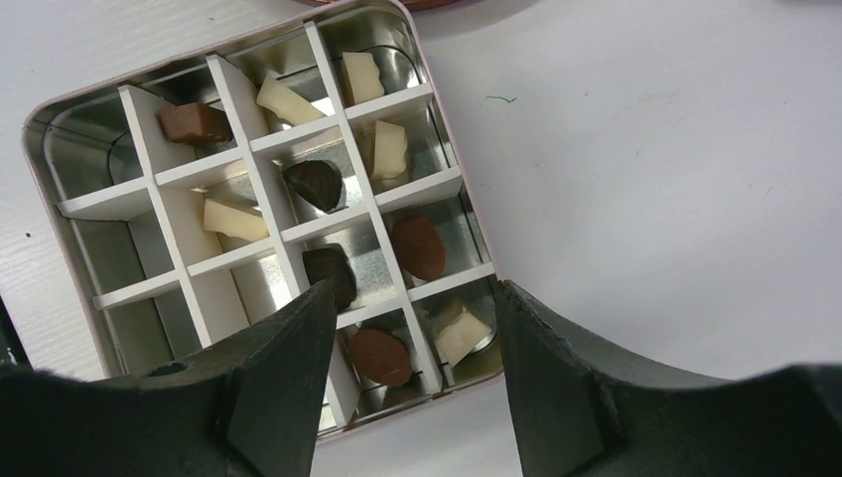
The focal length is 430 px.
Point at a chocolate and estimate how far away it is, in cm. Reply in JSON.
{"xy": [194, 123], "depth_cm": 20.3}
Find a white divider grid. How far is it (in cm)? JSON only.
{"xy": [177, 173], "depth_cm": 19.1}
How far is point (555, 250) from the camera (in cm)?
24.2
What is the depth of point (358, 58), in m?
0.215
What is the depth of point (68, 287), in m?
0.241
